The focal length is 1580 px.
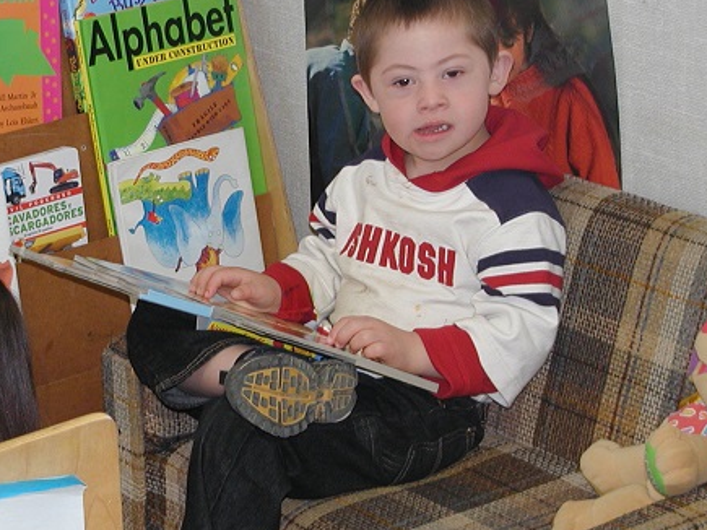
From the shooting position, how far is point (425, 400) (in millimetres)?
2415

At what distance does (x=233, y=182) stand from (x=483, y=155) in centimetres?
87

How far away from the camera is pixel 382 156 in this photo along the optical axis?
261 centimetres

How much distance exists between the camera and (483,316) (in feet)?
7.77

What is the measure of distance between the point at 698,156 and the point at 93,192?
1171 millimetres

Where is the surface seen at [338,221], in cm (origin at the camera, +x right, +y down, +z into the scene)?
(-2, -7, 262)

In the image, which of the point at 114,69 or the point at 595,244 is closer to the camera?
the point at 595,244

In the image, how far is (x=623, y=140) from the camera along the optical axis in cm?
257

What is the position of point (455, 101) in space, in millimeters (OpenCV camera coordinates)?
(157, -250, 2424)

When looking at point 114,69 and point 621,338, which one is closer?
point 621,338

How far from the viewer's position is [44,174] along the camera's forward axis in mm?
2906

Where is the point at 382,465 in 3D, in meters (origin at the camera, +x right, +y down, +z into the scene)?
(0.04, 0.29, 2.32)

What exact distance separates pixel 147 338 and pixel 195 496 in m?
0.29

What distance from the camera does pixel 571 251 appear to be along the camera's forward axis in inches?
95.6

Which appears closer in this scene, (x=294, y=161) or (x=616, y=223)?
(x=616, y=223)

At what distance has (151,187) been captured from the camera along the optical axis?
120 inches

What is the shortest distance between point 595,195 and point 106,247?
104 cm

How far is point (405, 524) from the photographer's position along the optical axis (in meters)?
2.23

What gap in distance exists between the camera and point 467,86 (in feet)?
7.98

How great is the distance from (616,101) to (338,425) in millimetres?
706

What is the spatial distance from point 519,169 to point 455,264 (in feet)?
0.57
